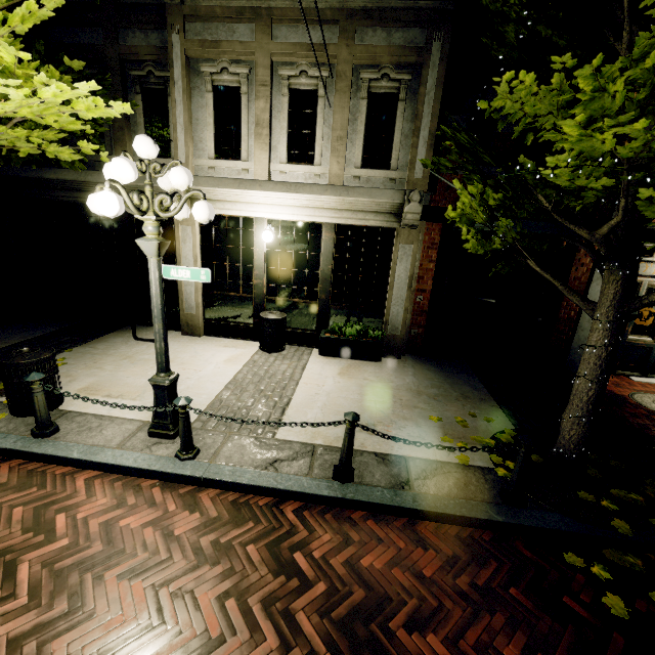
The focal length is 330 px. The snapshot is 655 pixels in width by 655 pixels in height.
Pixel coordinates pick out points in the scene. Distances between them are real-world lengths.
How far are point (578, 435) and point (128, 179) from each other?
592 centimetres

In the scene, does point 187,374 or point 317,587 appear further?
point 187,374

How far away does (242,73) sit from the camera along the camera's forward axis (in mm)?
6578

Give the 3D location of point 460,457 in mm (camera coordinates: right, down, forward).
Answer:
(1805, 1777, 4461)

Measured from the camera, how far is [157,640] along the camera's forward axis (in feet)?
8.09

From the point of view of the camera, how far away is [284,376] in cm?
654

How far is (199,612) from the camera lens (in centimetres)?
266

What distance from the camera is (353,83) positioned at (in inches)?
256

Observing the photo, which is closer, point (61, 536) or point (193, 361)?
point (61, 536)

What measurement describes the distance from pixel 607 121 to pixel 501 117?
5.77m

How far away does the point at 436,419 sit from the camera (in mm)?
5355

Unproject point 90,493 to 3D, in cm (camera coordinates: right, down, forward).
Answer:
(-266, 187, 368)

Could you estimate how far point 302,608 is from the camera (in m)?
2.74

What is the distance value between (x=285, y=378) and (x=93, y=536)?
12.2ft

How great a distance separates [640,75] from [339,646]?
4.51 metres

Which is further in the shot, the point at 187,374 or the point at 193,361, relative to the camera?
the point at 193,361

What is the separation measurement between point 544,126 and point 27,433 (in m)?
7.04

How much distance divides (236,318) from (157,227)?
4562mm

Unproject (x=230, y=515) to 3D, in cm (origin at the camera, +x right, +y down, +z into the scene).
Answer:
(-105, 204, 355)

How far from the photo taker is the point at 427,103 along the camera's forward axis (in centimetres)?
631

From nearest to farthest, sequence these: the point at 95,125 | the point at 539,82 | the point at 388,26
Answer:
1. the point at 539,82
2. the point at 95,125
3. the point at 388,26

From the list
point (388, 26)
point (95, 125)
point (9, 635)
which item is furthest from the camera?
point (388, 26)

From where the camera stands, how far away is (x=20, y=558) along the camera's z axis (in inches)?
116
